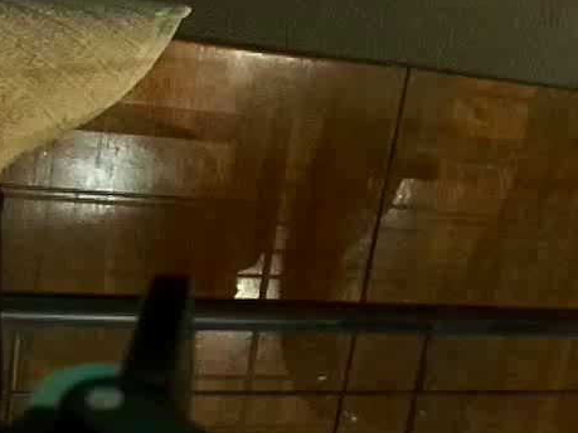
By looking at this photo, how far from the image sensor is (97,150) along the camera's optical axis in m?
0.512

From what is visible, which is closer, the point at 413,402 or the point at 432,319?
the point at 432,319

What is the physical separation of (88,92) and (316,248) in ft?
0.573

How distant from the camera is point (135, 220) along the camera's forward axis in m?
0.532

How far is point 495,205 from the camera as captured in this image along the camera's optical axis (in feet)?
1.969

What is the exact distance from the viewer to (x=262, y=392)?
59.1 cm

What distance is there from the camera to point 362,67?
1.783ft

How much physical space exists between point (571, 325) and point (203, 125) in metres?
0.225

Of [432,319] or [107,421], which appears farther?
[432,319]

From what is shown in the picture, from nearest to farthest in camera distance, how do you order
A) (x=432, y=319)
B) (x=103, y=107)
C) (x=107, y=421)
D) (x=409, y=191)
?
(x=107, y=421) → (x=432, y=319) → (x=103, y=107) → (x=409, y=191)

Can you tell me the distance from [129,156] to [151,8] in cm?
8.3

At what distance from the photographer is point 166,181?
530mm

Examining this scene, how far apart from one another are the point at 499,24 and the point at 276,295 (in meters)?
0.951

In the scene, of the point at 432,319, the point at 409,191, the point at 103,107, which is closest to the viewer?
the point at 432,319

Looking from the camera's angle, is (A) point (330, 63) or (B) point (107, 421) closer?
(B) point (107, 421)

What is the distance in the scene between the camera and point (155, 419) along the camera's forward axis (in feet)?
0.366

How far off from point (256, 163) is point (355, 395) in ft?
0.586

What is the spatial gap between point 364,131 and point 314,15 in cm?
78.7

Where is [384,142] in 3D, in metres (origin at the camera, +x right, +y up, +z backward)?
(0.058, 0.045, -0.563)

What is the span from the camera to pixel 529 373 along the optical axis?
0.653m

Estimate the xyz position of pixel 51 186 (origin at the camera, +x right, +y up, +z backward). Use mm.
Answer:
(-133, 17, -511)

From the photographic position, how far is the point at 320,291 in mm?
585

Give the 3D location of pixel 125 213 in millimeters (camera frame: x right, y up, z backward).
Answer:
(-95, 2, -529)
